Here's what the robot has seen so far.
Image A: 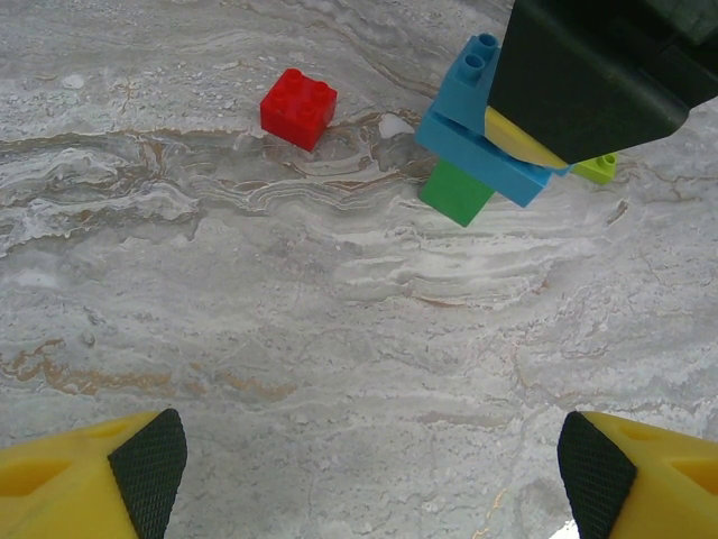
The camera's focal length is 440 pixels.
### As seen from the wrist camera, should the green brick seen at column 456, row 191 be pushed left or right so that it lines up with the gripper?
Left.

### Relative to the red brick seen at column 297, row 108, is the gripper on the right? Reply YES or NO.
YES.

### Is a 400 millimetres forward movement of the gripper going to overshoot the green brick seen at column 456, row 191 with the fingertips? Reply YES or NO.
YES.

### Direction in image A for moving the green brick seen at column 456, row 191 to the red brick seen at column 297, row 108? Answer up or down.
Up.

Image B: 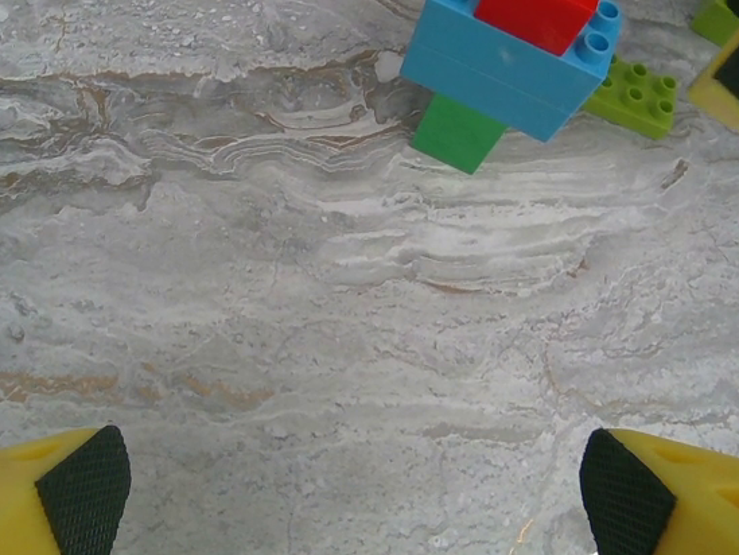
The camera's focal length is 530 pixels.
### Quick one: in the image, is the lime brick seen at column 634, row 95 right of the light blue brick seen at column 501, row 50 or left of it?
Right.

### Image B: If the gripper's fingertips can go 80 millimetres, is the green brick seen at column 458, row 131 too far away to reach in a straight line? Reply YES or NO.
YES.

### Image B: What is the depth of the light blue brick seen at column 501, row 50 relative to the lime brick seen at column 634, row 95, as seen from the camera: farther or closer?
Closer.

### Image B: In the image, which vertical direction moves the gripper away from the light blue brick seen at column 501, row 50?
Down.

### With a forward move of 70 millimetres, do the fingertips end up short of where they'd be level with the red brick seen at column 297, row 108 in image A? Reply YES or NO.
YES.

